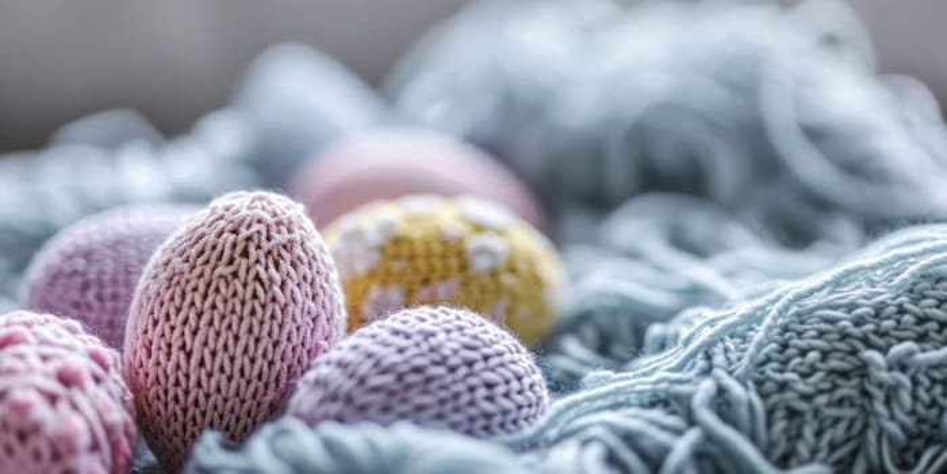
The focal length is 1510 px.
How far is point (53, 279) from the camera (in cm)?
34.5
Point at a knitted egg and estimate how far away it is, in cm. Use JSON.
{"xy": [425, 377], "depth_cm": 29.4}
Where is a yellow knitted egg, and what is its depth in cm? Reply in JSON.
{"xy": [447, 260], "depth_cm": 36.5}
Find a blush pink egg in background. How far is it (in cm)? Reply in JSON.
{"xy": [406, 175], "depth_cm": 44.3}
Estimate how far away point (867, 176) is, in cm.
44.9
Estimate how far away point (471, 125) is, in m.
0.50
